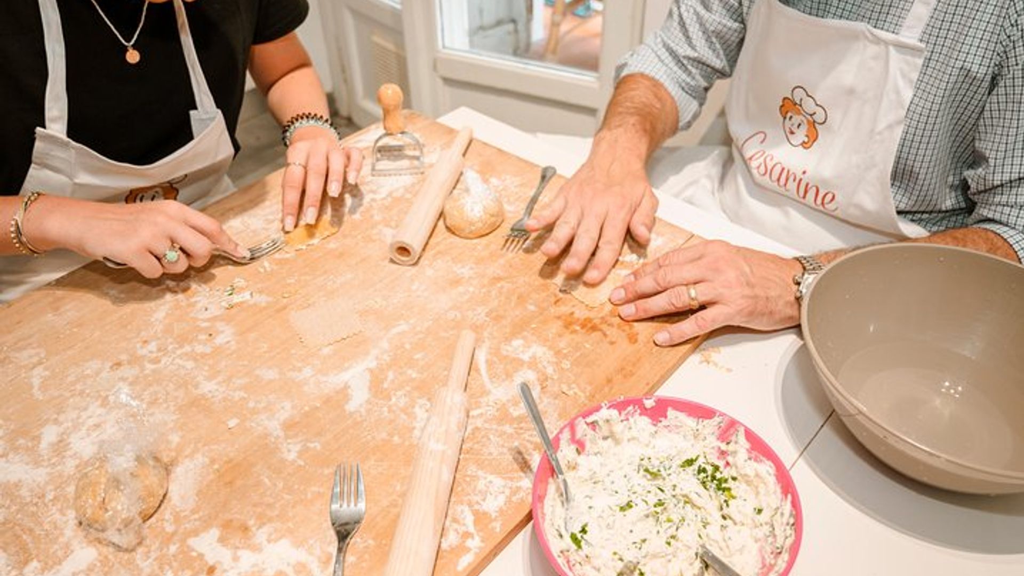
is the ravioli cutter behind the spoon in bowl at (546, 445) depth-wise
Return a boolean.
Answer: true
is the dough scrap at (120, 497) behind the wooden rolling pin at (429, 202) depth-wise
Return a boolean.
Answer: false
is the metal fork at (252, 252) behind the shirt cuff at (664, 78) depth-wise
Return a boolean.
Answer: false
